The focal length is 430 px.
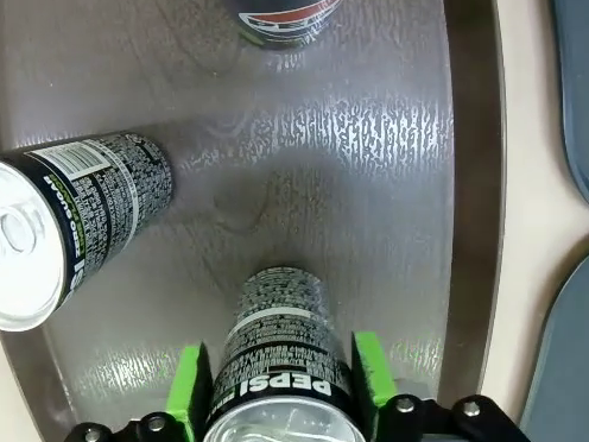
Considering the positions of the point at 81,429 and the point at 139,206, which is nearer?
the point at 81,429

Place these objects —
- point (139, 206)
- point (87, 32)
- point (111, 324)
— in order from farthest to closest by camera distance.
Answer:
point (111, 324) > point (87, 32) > point (139, 206)

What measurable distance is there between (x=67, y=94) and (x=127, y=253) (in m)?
0.094

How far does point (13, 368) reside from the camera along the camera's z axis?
221mm

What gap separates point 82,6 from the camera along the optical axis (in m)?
0.188

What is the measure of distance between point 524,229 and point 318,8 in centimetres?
17.7

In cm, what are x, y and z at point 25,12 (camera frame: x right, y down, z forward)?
(-14.8, -11.9, 18.7)

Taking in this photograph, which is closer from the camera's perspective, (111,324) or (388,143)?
(388,143)

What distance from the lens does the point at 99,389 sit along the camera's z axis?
0.825 feet

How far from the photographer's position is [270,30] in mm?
143

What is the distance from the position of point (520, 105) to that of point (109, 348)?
0.916ft

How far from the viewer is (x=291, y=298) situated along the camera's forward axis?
0.541ft

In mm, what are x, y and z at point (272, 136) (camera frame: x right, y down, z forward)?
(-10, -42, 208)

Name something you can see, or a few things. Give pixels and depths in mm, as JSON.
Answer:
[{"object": "upright black Pepsi can", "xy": [278, 357], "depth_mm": 124}]

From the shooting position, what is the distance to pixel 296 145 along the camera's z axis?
210mm

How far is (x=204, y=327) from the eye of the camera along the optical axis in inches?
9.34

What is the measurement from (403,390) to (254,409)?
0.575 feet

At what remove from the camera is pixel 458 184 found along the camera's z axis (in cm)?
21.5
